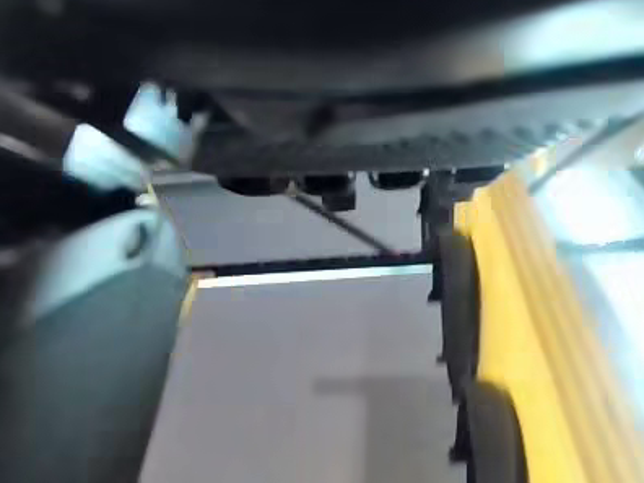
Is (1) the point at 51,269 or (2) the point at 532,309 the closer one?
(1) the point at 51,269

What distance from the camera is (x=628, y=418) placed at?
0.889ft

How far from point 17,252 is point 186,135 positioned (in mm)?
28

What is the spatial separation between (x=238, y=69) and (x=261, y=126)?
0.014 m

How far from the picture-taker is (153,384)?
0.079 metres

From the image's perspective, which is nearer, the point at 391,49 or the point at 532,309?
the point at 391,49

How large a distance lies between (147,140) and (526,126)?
0.050 m

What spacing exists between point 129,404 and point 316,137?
4.8cm

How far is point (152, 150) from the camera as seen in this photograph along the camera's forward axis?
7.1 centimetres

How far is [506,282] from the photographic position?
0.379 meters

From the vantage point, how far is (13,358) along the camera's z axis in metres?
0.051

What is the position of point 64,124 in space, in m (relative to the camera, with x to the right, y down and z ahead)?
(-0.033, -0.015, 0.062)

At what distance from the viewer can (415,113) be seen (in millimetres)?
62

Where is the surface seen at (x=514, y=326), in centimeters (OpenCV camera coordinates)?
(14.0, 6.3, 35.9)

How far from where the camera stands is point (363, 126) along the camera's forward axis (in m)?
0.066

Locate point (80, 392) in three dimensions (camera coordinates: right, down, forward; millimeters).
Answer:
(-31, 20, 61)

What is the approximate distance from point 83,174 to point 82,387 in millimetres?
28

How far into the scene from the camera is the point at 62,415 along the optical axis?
0.059 metres

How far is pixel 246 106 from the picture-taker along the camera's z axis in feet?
0.205
